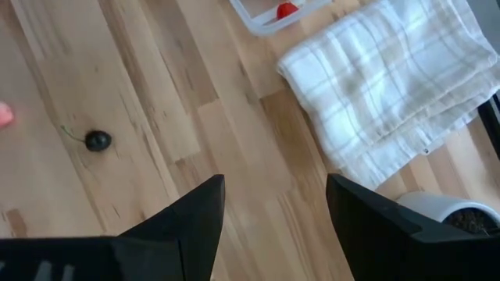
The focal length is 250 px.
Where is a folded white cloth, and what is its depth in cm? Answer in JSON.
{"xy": [391, 86], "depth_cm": 30.9}
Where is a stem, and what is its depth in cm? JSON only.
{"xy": [72, 136], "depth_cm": 28.8}
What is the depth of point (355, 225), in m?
0.08
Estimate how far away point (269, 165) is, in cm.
31.3
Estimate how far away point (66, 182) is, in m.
0.28
